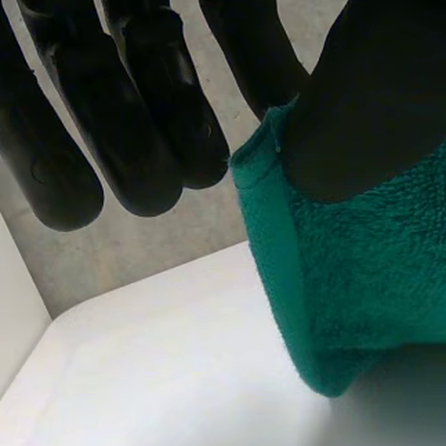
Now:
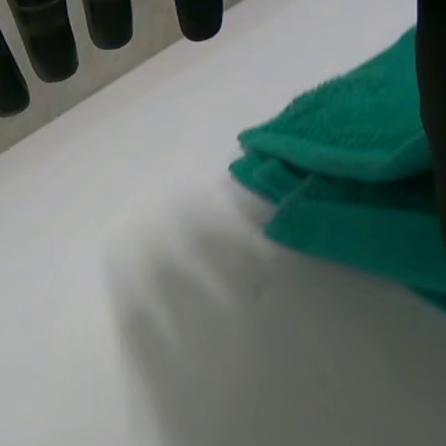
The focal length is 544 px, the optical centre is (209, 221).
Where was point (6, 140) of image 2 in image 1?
[239, 235]
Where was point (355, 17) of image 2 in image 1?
out of view
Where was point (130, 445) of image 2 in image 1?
out of view
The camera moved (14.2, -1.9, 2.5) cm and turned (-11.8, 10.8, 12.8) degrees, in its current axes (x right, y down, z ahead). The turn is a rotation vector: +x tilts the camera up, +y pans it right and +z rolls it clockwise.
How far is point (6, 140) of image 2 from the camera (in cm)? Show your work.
Same point in image 1: (239, 235)
Lens distortion: small
Corrected for the turn = (239, 235) rotated by (11.8, -10.8, -12.8) degrees = (126, 127)
Disparity in x = 126 - 6 = 120 px
Pixels from centre = 126 - 209 = -83 px
Depth = (focal length × move right - pixels from centre × move ahead) / disparity = (544 × 14.2 - (-83) × 2.5) / 120 = (7724.8 - (-207.5)) / 120 = 7932.3 / 120 = 66.1 cm
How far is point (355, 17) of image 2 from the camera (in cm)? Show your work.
Same point in image 1: out of view, so can't triangulate
Depth by eye ≈ 41.5 cm
